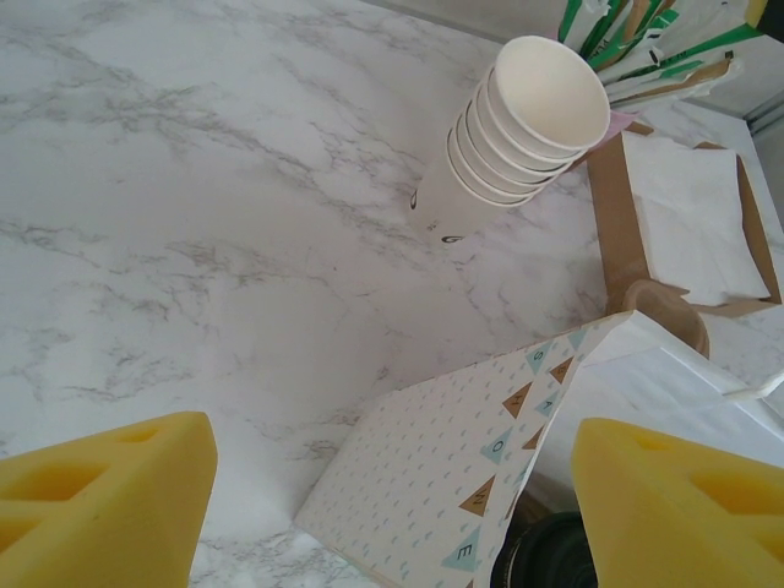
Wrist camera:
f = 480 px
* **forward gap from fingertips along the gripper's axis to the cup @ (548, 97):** 11.3 in.
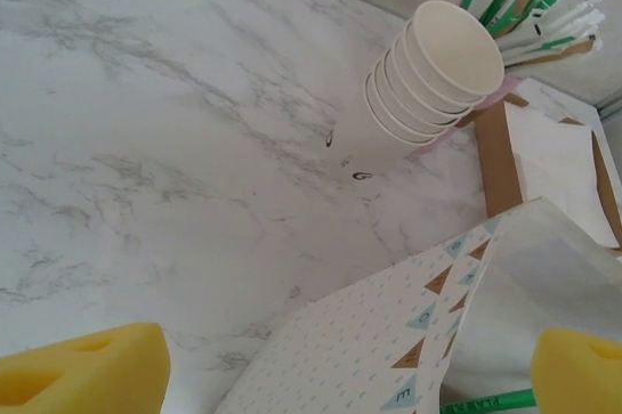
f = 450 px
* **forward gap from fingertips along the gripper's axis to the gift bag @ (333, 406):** 2.0 in.
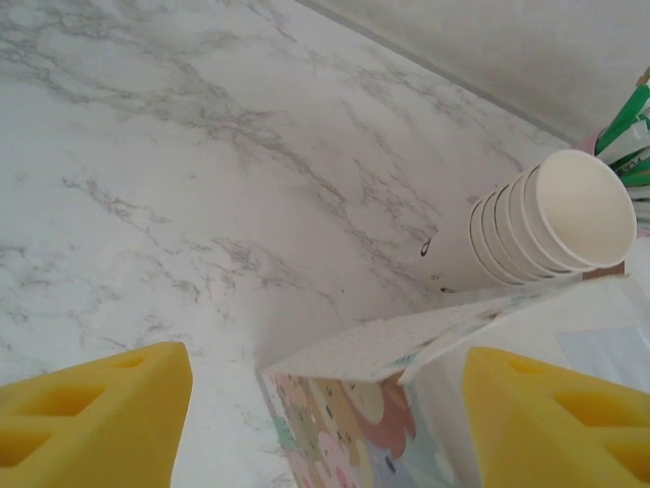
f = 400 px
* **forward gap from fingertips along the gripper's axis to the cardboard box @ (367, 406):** 1.2 in.
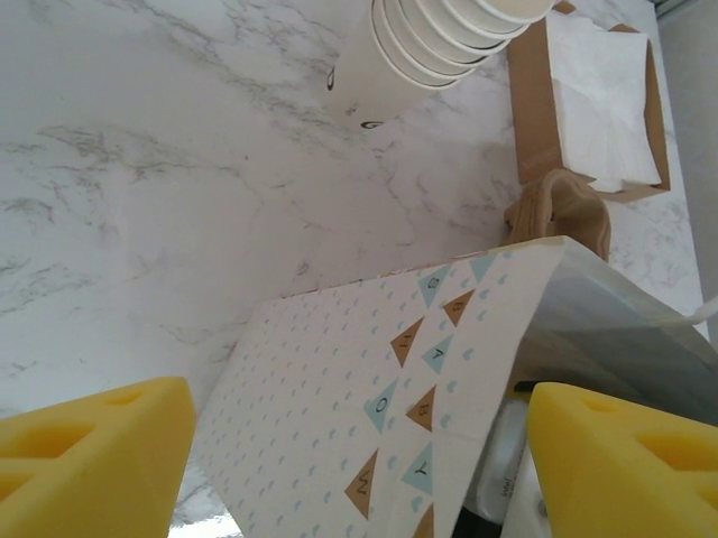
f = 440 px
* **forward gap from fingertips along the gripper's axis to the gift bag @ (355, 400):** 1.7 in.
